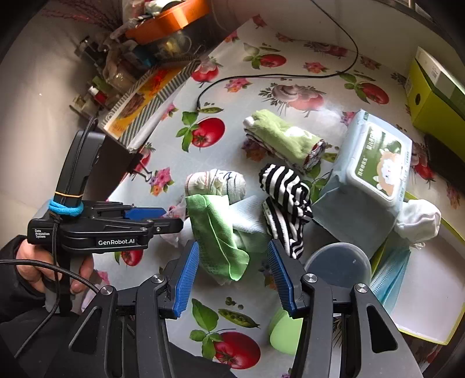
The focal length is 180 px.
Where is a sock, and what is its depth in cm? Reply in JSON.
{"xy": [215, 181], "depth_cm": 21.6}
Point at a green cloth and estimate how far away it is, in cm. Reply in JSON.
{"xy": [221, 257], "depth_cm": 18.1}
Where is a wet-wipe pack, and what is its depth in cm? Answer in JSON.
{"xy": [357, 206], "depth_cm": 14.8}
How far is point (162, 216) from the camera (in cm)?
23.9
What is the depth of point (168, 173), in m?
0.306
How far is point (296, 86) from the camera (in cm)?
28.3
